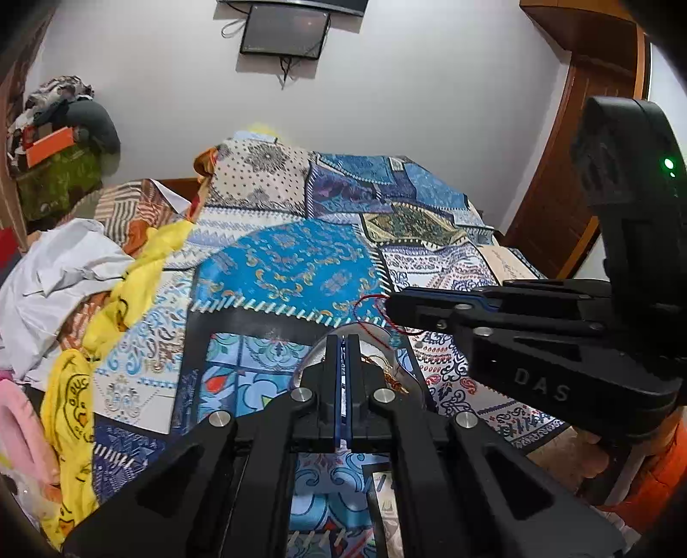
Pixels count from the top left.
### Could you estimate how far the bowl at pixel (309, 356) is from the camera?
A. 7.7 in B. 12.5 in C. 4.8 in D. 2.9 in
A

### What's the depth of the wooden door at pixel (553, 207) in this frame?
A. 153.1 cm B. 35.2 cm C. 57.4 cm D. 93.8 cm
A

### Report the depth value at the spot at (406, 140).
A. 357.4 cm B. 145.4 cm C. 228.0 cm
B

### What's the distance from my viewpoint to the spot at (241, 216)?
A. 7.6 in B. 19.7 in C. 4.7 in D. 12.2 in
B

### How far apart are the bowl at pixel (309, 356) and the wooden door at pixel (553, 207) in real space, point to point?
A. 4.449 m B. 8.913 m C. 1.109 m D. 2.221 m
D

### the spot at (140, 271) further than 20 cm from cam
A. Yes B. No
A

